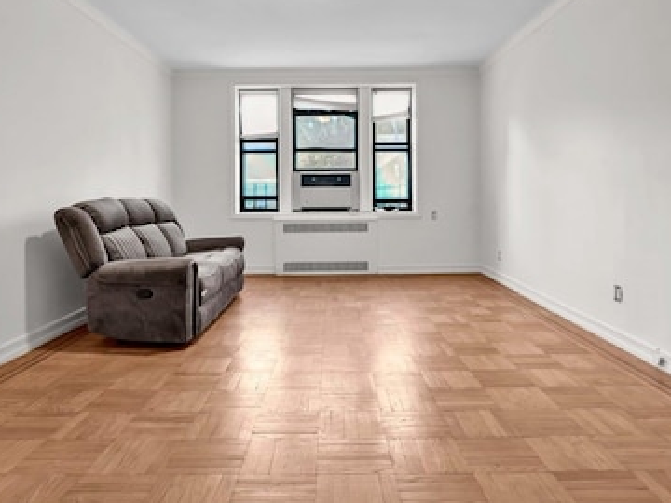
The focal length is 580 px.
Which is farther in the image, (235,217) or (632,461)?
(235,217)

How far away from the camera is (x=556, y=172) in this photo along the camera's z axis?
4826 millimetres

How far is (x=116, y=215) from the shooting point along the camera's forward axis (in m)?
4.47

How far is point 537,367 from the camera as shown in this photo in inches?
136

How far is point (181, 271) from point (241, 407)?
1354 mm

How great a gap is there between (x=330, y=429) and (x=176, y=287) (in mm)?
1776

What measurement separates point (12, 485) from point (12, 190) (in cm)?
215

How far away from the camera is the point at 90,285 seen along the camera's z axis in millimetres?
4004

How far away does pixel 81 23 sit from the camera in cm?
452

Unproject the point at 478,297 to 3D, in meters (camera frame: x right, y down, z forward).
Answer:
(1.38, 0.42, 5.69)

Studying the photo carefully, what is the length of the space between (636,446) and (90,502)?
6.74ft

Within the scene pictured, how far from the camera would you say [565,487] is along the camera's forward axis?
82.2 inches

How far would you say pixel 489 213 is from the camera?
6.94 m

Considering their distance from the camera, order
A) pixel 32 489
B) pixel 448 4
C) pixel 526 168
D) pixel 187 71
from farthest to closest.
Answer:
pixel 187 71, pixel 526 168, pixel 448 4, pixel 32 489

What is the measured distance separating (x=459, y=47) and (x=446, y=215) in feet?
7.02

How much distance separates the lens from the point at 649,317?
349cm

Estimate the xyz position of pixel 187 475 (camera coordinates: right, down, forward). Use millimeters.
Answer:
(-538, 803, 2186)

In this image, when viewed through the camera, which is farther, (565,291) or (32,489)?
(565,291)

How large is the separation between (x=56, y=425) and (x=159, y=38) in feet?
13.7

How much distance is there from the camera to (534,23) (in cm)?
515

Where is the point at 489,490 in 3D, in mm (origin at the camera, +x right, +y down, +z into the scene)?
(522, 803, 2065)

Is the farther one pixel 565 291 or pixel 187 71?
pixel 187 71

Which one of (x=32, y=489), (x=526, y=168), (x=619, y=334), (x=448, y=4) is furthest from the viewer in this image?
(x=526, y=168)
